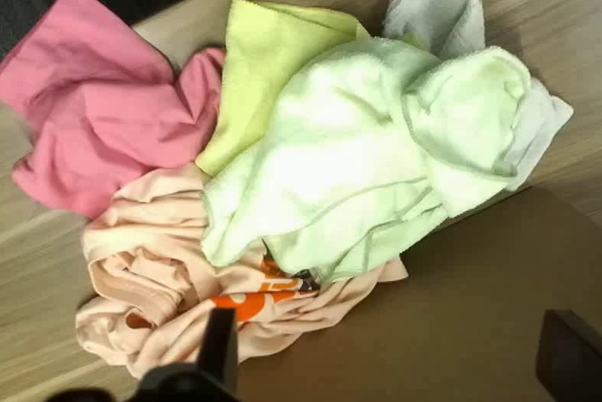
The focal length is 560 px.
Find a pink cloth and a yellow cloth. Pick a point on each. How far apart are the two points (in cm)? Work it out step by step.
Pink cloth: pixel (122, 121), depth ~ 44.1 cm
Yellow cloth: pixel (279, 34), depth ~ 45.1 cm
Difference in the image plane ~ 14.2 cm
Depth difference = 45.1 - 44.1 = 1.0 cm
Straight-line distance = sqrt(difference in the image plane**2 + depth difference**2) = sqrt(14.2**2 + 1.0**2) = 14.2 cm
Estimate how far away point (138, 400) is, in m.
0.12
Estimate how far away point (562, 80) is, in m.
0.52
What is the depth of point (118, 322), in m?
0.55
